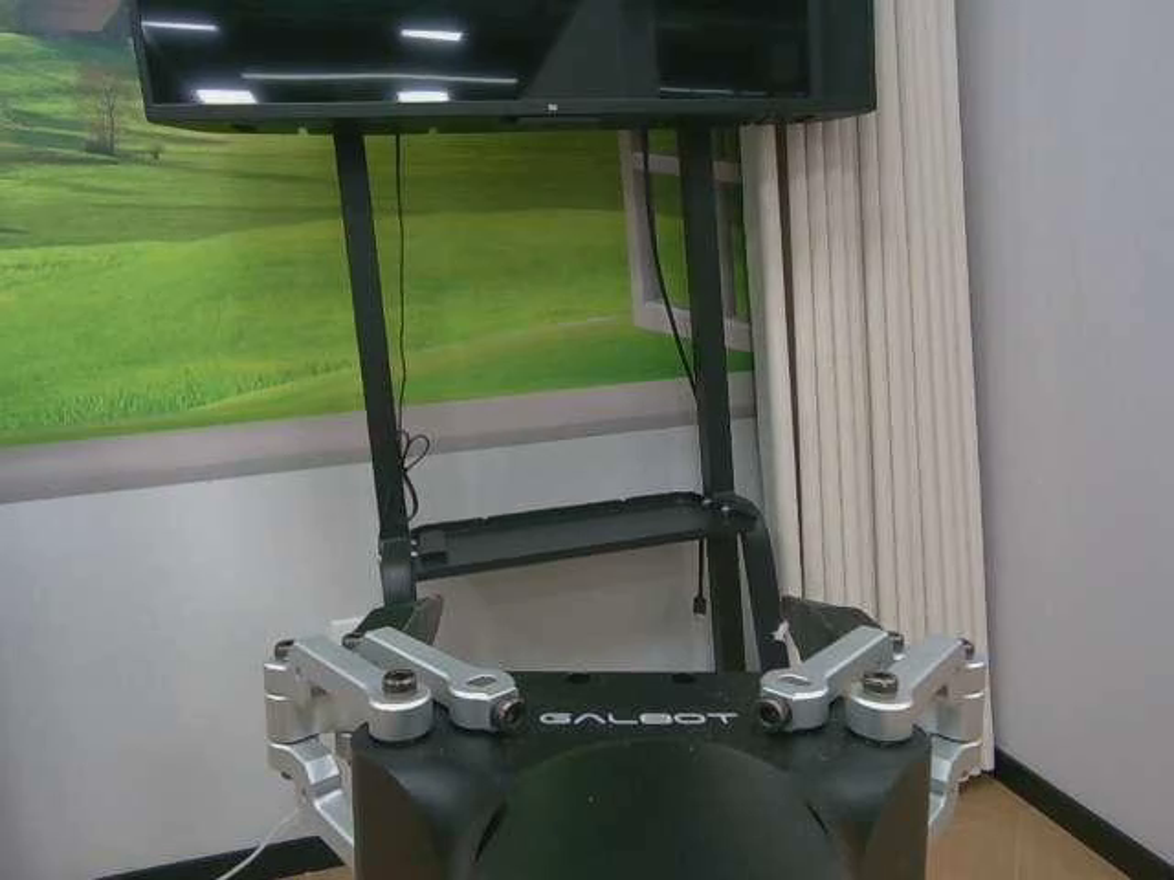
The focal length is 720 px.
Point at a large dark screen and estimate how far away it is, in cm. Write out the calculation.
Location: (494, 55)
Endpoints: (138, 66), (874, 66)
Size in pixels = 874 - 138 = 736 px
Physical size ~ 96.2 cm
Depth = focal length * physical size / size in pixels = 720 * 96.2 / 736 = 94.1 cm
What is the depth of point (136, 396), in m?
1.10
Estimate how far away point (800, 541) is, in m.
1.21
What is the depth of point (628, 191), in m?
1.22
